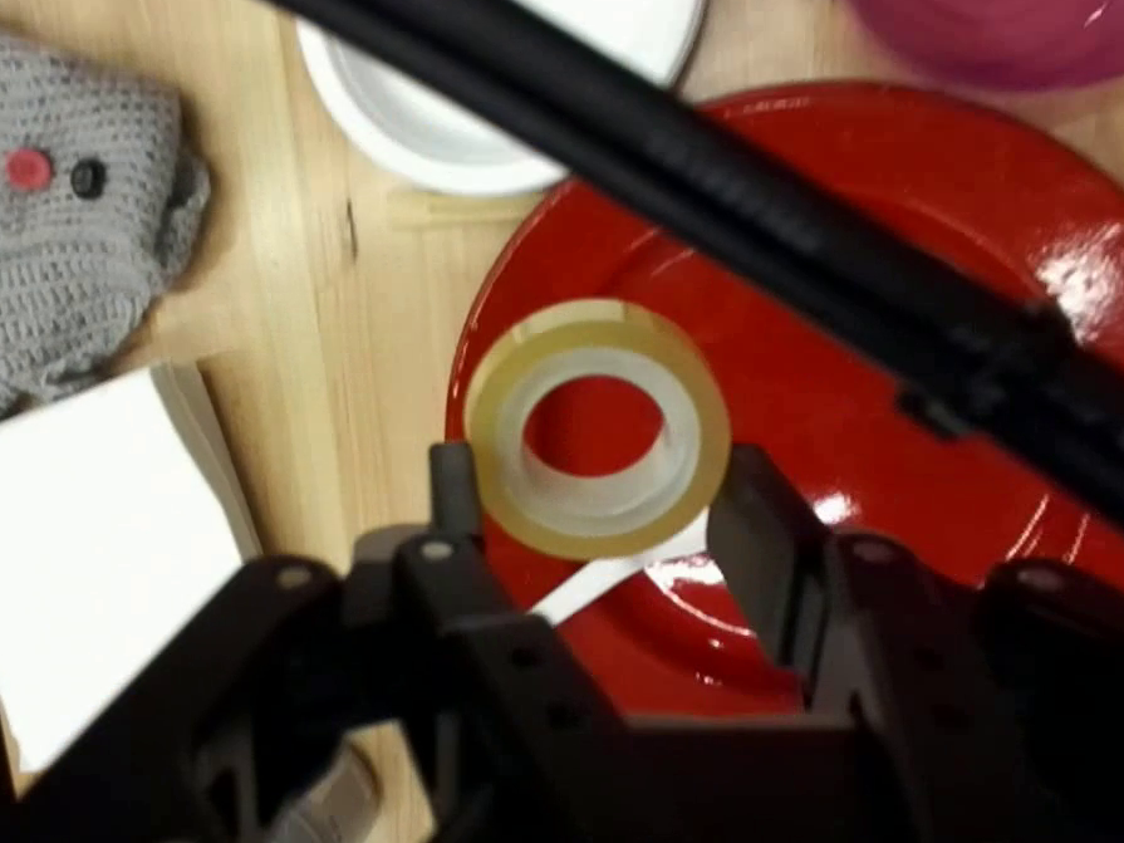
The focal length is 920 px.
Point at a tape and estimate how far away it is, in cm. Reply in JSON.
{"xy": [585, 518], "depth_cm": 18.1}
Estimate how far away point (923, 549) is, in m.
0.342
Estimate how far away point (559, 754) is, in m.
0.080
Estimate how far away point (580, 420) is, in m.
0.370
